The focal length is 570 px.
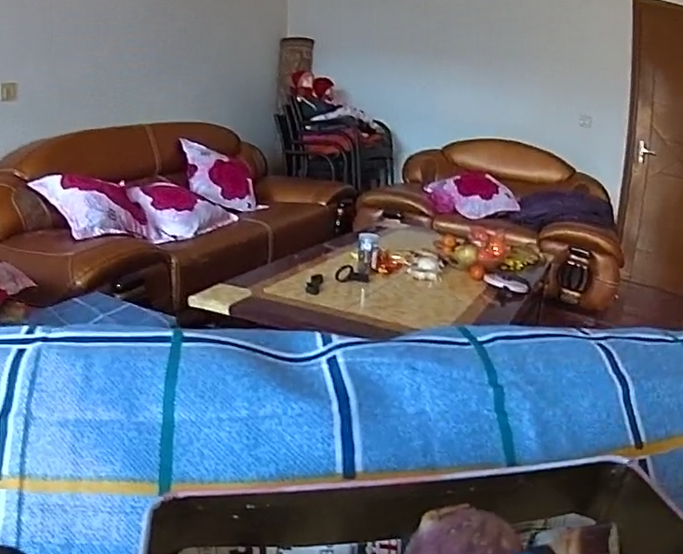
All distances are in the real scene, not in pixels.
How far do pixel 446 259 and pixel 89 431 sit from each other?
1.750 m

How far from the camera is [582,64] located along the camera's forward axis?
364.8cm

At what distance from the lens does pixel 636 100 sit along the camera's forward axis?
3573 mm

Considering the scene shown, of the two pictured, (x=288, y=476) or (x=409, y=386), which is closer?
(x=288, y=476)

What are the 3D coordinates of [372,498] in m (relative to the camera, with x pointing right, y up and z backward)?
(0.013, -0.081, -0.198)

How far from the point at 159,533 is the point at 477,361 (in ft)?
0.579

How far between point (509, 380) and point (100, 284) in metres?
1.719

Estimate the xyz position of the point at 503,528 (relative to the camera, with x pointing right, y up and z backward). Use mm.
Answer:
(57, -81, -172)

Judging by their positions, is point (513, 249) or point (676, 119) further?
point (676, 119)

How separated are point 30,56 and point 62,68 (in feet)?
0.682

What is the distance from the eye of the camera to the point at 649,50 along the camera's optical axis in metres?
3.445

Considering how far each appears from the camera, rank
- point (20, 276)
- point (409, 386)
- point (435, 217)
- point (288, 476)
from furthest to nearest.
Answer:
point (435, 217)
point (20, 276)
point (409, 386)
point (288, 476)

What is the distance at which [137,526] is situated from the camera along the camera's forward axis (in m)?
0.205

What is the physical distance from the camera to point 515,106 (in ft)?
12.725

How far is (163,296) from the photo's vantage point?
6.549 ft

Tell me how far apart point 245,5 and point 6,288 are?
10.570ft

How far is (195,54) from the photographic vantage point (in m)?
3.409

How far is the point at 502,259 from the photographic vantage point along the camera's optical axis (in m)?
1.889

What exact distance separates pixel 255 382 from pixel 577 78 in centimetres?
413.4

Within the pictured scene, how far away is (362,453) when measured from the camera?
0.237m

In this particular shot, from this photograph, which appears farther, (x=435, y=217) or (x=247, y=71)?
(x=247, y=71)

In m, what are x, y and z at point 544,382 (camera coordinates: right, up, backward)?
(0.107, -0.051, -0.280)

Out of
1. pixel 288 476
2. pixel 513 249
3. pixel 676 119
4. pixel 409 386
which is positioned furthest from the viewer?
pixel 676 119
